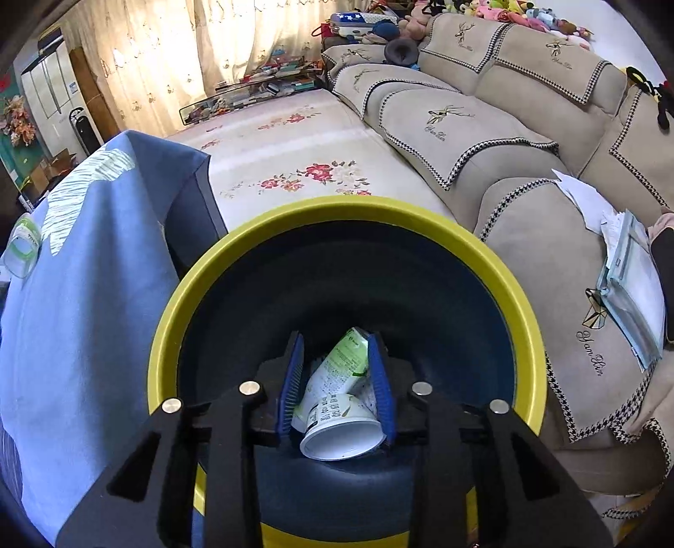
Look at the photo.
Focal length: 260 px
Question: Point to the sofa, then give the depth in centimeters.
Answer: x=464, y=127, 65.0 centimetres

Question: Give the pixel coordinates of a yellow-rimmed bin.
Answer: x=337, y=207

